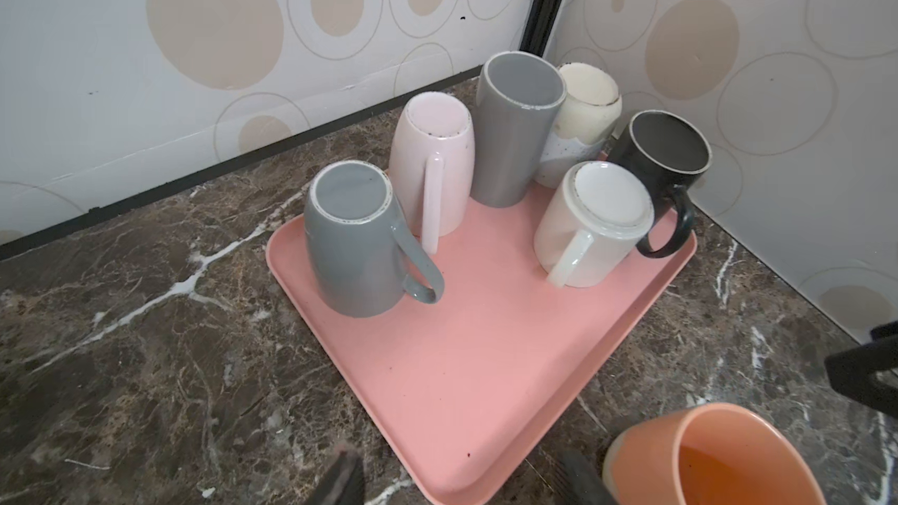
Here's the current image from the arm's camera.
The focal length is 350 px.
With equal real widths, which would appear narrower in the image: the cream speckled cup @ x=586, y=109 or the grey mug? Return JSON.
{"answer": "the cream speckled cup"}
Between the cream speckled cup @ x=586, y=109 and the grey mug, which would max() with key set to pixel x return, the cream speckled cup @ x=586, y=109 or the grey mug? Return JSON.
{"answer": "the cream speckled cup"}
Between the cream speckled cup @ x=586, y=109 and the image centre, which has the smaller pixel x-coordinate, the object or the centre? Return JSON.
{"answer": "the centre"}
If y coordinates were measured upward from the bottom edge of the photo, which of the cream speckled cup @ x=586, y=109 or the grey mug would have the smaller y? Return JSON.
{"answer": "the grey mug"}
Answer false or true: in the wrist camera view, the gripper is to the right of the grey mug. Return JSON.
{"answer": "true"}
